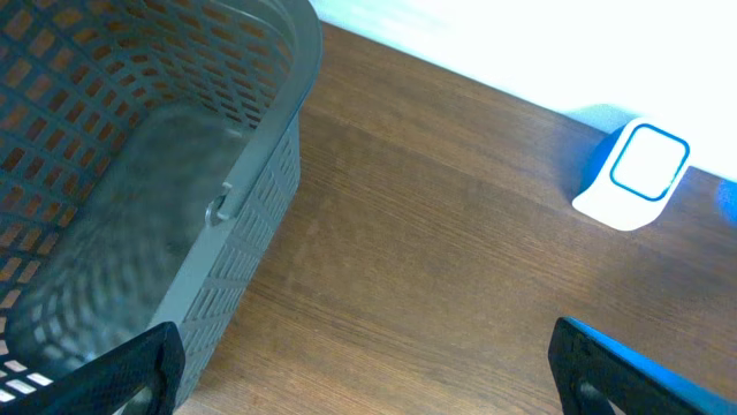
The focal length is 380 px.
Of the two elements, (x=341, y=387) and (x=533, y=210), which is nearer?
(x=341, y=387)

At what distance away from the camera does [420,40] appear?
566 mm

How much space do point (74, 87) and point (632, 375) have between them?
0.511m

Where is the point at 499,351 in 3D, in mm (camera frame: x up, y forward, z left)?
(-183, 482, -169)

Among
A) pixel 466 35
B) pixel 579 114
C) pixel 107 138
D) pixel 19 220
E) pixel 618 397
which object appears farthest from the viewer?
pixel 579 114

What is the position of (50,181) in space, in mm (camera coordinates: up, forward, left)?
(31, 416, 359)

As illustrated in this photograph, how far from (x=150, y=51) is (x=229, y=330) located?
1.138 feet

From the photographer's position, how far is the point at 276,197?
397 mm

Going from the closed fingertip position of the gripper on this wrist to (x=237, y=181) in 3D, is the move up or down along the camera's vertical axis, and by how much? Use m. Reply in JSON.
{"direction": "up", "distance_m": 0.051}

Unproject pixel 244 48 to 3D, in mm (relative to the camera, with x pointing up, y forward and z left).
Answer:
(149, 347, 116)

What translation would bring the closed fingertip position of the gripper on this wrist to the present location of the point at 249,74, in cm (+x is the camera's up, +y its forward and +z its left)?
(17.3, 29.0, 12.3)

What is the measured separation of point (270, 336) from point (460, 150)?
14.51 inches

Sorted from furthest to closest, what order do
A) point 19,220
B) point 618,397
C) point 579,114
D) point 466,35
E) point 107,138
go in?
1. point 579,114
2. point 466,35
3. point 107,138
4. point 19,220
5. point 618,397

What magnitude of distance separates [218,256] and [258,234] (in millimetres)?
154

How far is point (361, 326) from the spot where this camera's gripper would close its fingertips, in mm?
406

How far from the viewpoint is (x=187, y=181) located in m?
0.498

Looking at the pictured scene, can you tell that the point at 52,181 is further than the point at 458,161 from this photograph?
No

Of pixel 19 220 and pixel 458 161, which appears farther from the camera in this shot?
pixel 458 161

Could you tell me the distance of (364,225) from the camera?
0.518m

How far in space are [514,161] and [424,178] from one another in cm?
13.7

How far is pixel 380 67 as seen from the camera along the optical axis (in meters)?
0.585

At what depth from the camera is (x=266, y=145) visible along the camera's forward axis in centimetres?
24.2

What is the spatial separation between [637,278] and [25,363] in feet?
2.539

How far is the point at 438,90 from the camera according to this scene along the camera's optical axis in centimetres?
57.8

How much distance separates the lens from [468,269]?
508 mm

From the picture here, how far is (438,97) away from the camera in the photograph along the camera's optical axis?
0.574 meters

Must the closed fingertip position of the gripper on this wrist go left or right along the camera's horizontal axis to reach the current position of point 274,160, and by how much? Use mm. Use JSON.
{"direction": "left", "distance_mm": 77}
